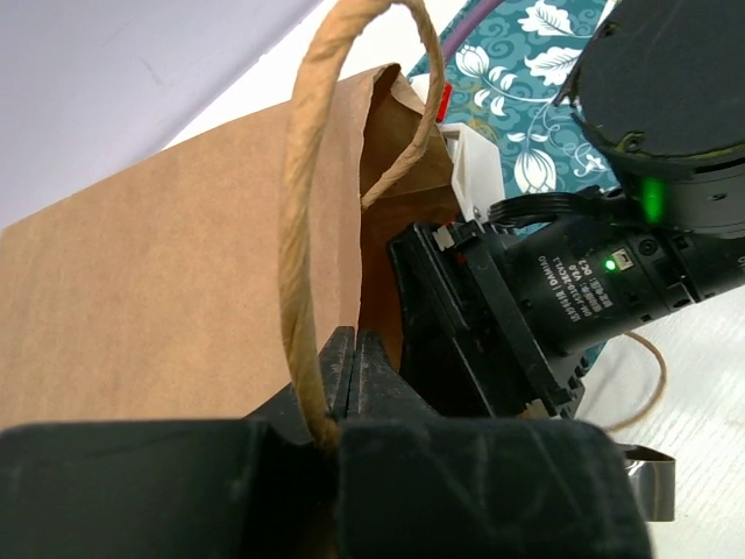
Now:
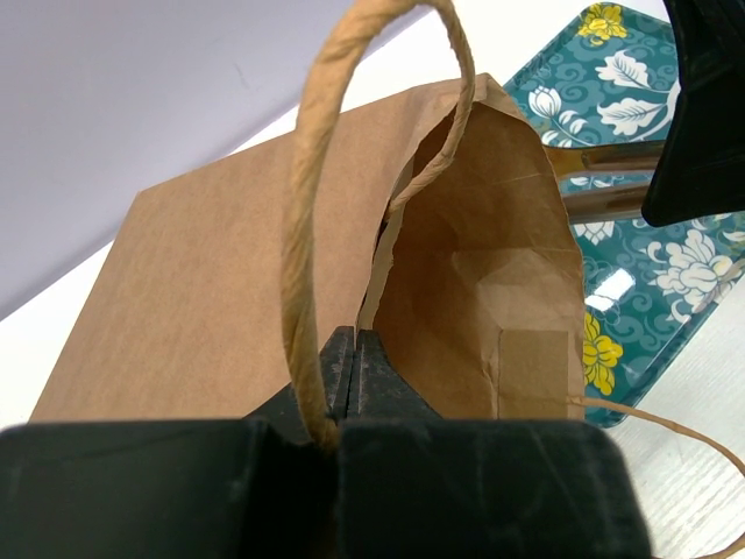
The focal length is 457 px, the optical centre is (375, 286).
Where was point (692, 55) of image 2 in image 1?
moved
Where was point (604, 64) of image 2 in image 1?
[526, 15]
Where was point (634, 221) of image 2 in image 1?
[575, 171]
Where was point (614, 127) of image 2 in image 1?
[543, 78]
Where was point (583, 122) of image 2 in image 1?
[513, 77]
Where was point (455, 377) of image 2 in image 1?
hidden
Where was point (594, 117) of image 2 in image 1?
[523, 70]
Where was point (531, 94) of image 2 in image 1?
[458, 55]
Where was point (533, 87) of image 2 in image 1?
[459, 48]
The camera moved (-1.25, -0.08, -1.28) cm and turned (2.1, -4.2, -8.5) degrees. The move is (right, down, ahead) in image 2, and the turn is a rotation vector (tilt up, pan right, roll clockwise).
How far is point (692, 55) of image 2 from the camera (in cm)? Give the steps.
In image 1: it moved, so can't triangulate
Estimated depth ≈ 16.9 cm
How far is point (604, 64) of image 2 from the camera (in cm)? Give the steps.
In image 1: (526, 15)
Lens distortion: small
Corrected for the turn = (526, 15) rotated by (-2.1, 4.2, 8.5) degrees = (599, 57)
Shift in y = 57 − 64 = -7 px, too small to triangulate
Estimated depth ≈ 45.8 cm
